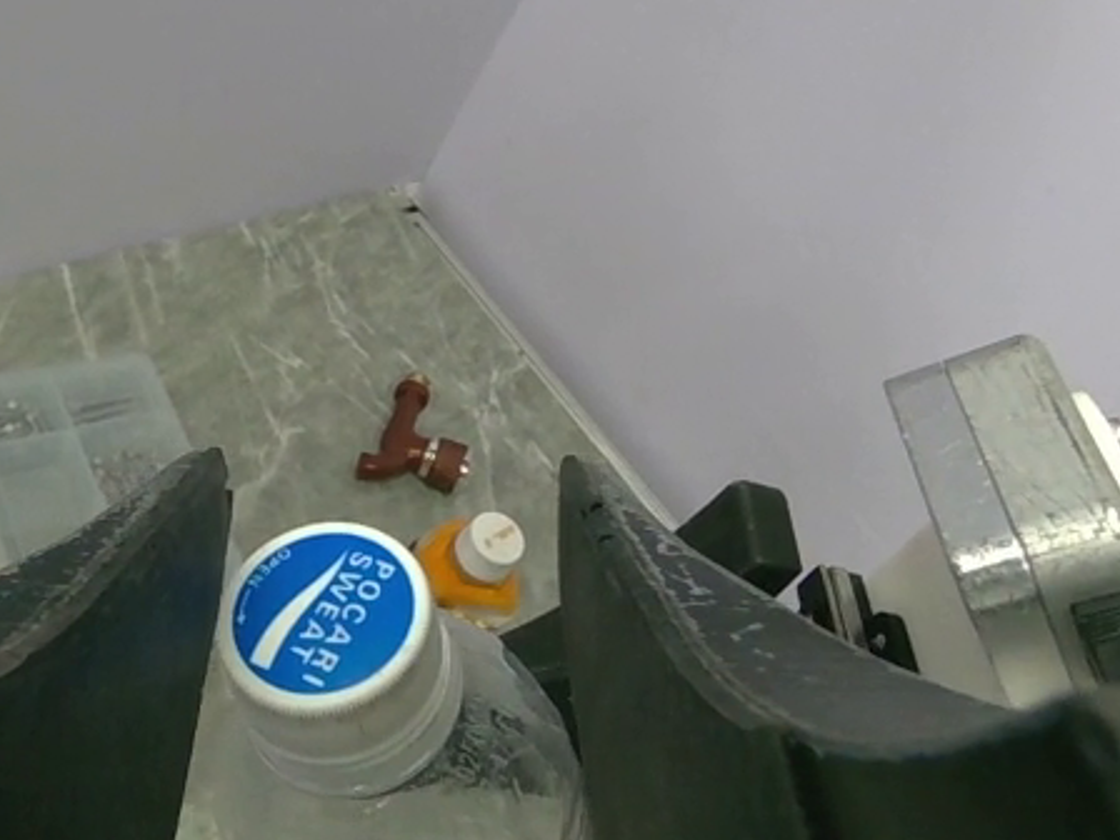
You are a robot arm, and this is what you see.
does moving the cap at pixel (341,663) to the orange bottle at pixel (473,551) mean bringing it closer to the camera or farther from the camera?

farther

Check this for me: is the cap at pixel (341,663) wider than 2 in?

no

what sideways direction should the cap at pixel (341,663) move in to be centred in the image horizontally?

right

